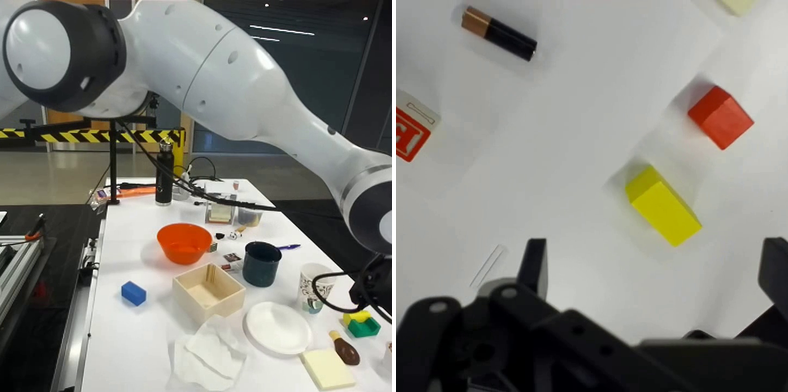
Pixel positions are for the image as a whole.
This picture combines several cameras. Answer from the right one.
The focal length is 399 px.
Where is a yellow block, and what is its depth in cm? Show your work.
Location: (664, 209)
Edge pixels: (634, 178), (688, 238)
Span in the image = sqrt((688 - 634)^2 + (238 - 178)^2) = 81 px
Physical span ≈ 6.7 cm
Depth = focal length * physical span / span in the image = 399 * 6.7 / 81 = 33.0 cm
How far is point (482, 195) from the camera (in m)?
0.320
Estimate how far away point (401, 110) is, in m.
0.251
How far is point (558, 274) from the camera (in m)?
0.367
